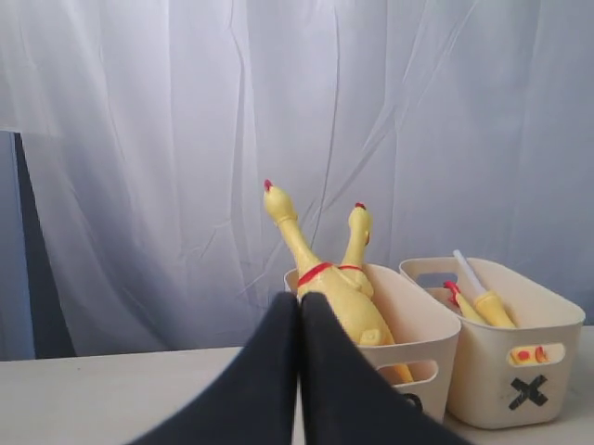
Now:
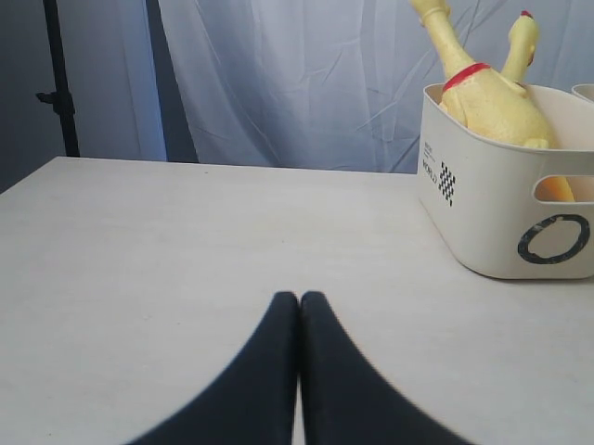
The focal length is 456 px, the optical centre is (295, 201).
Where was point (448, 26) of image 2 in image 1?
[297, 231]
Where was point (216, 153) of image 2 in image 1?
[91, 328]
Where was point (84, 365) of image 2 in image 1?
out of view
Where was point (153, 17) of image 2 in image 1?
[27, 201]
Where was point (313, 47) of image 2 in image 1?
[188, 229]
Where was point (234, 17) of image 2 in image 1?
[112, 203]
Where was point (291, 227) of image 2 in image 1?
hidden
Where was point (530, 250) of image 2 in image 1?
hidden
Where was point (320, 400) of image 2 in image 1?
on the gripper
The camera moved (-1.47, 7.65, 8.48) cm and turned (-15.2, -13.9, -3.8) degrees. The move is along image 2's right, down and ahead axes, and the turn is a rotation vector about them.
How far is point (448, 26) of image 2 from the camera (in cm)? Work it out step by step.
In image 1: (297, 231)
Lens distortion: small
Without the rotation = (297, 231) rotated by (15.2, 13.9, 3.8) degrees = (414, 111)
Parallax in y = 111 - 26 = 85 px
Pixels from centre = 111 - 201 = -90 px
Depth = (focal length · move down - pixels from centre · move ahead) / parallax = (456 · 7.65 - (-90) · 8.48) / 85 = (3488.4 - (-763.2)) / 85 = 4251.6 / 85 = 50.0 cm
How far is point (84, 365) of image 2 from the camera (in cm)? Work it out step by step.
In image 1: out of view, so can't triangulate
Depth ≈ 35.5 cm
